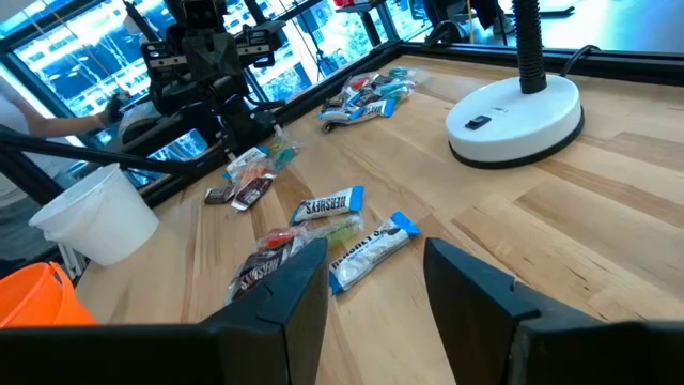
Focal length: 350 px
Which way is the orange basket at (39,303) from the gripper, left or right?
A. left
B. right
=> A
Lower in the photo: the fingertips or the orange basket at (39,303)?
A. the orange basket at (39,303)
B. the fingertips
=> A
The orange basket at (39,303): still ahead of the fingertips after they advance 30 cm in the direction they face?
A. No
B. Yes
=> A
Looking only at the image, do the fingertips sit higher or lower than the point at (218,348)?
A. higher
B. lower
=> A
